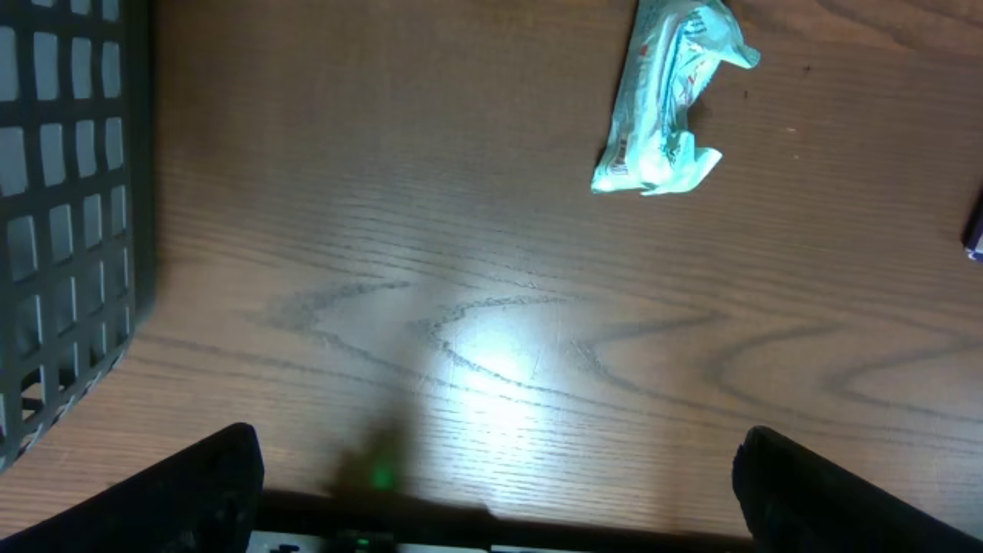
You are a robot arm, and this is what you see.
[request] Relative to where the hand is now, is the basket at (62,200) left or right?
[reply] Left.
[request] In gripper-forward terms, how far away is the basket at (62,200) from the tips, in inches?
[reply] ~5.7 in.
